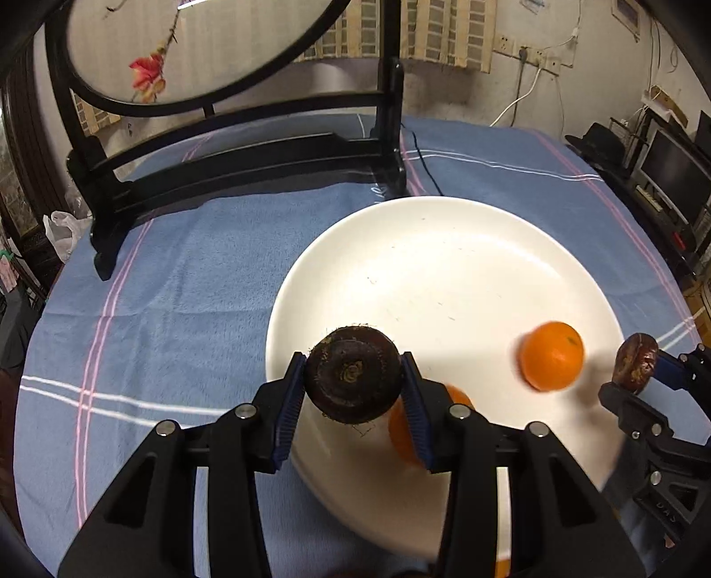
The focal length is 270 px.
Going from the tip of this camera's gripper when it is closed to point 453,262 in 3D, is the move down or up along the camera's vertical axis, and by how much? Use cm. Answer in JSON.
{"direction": "up", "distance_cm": 5.8}

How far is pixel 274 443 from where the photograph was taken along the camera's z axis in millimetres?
68

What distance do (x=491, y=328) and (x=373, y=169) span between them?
0.219m

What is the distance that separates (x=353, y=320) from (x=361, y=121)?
1.198 feet

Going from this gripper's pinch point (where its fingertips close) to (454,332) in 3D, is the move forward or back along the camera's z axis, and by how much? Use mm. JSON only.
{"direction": "forward", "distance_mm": 40}

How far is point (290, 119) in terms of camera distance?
1.328 feet

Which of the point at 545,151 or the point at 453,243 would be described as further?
the point at 545,151

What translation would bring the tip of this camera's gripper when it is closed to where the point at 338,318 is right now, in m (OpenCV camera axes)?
(-0.008, -0.018, 0.042)

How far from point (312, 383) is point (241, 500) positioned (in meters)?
0.063

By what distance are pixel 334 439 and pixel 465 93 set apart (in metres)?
1.068

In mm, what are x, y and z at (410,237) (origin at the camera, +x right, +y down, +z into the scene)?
(46, -43, 208)

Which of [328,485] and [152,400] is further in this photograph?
[152,400]

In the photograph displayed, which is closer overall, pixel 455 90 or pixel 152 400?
pixel 152 400

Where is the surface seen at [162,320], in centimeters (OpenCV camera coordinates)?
(-15.1, 2.2, 18.1)

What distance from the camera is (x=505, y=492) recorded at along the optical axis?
0.337 ft

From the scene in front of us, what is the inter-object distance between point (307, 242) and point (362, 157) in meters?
0.104

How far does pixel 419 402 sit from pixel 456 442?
0.82 inches

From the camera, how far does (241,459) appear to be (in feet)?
0.186

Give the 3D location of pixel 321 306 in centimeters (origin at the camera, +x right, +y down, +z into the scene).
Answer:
(-1.9, 0.9, 17.1)

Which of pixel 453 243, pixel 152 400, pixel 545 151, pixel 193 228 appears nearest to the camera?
pixel 152 400

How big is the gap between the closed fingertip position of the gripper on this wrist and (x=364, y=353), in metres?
0.025

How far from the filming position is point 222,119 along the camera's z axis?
0.637 ft

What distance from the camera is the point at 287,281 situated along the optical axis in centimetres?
15.8

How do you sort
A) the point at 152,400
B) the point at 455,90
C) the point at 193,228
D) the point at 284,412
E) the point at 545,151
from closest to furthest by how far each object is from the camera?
the point at 284,412 < the point at 152,400 < the point at 193,228 < the point at 545,151 < the point at 455,90

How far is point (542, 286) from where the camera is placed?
0.616 ft

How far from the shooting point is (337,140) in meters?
0.237

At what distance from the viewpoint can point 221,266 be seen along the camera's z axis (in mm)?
215
